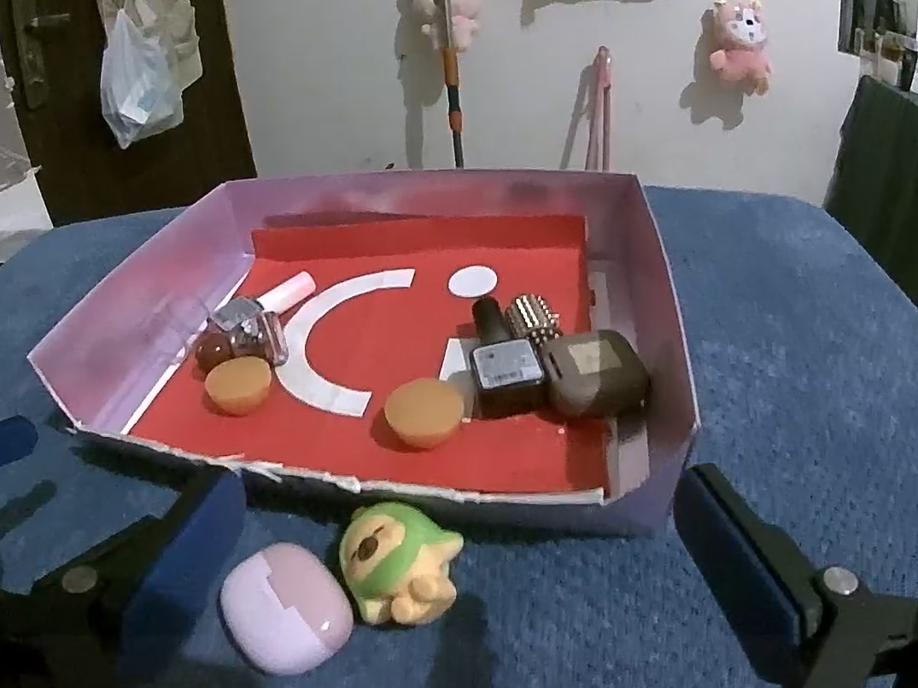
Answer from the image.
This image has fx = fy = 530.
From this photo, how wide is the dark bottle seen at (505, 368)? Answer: 32 mm
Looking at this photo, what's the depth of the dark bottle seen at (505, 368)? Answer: 250 mm
